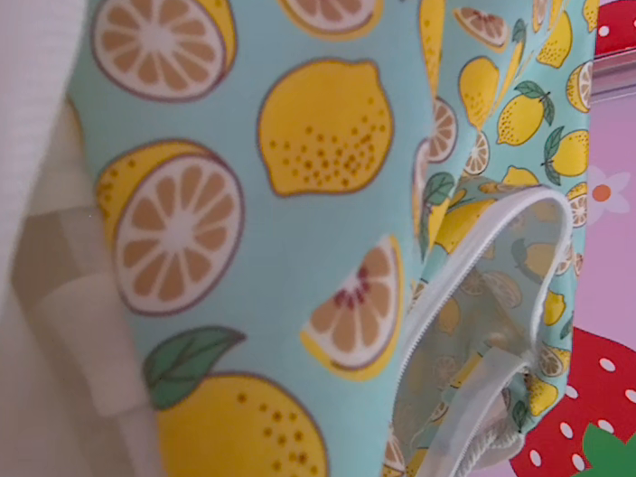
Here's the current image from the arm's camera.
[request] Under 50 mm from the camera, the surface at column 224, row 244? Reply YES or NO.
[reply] NO
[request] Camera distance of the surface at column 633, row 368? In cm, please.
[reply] 60.2 cm
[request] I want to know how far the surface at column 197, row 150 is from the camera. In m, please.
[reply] 0.087 m
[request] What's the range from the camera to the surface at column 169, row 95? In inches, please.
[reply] 3.4 in
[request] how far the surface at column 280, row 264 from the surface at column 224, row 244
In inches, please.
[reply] 0.3 in
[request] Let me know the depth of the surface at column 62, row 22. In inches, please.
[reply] 2.9 in
